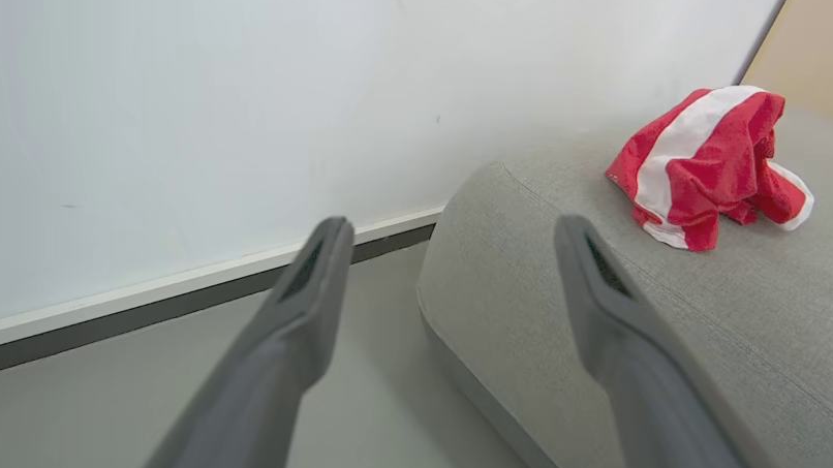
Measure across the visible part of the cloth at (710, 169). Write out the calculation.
Physical size ~ 13.6 cm
Edge pixels: (628, 195), (773, 151)
Apparent size = sqrt((773 - 628)**2 + (195 - 151)**2) = 152 px
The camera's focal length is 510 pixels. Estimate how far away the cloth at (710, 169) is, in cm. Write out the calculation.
Distance from the camera = focal length * physical size / apparent size = 510 * 13.6 / 152 = 45.6 cm
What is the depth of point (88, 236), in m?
0.532
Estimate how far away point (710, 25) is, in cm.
123.7
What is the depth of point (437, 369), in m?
0.704
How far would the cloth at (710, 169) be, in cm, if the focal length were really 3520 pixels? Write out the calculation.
Distance from the camera = focal length * physical size / apparent size = 3520 * 13.6 / 152 = 314.9 cm
